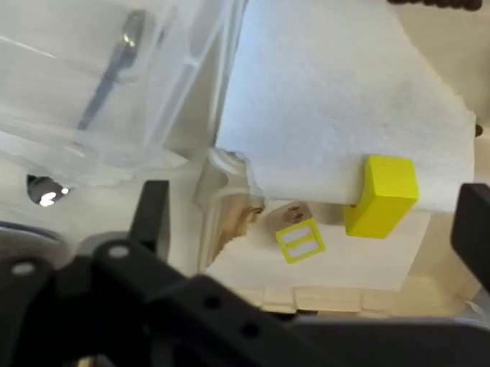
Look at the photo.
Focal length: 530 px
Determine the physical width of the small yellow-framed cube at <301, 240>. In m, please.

The small yellow-framed cube at <301, 240>: about 0.033 metres.

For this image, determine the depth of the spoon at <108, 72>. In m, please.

0.341 metres from the camera.

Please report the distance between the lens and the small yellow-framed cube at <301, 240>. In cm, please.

The small yellow-framed cube at <301, 240> sits about 41.7 centimetres away.

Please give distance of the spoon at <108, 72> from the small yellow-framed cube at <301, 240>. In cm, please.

Around 19.8 centimetres, point to point.

